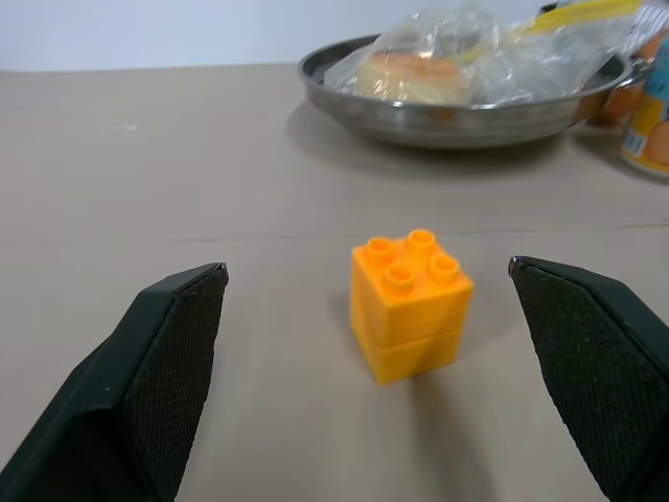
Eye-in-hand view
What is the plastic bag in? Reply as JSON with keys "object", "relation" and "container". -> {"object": "plastic bag", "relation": "in", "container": "round metal pan"}
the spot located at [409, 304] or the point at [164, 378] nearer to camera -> point at [164, 378]
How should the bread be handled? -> Gently, without squashing it
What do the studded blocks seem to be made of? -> Plastic
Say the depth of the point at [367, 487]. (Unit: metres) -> 0.112
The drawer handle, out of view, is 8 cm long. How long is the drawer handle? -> The drawer handle is 8 cm long.
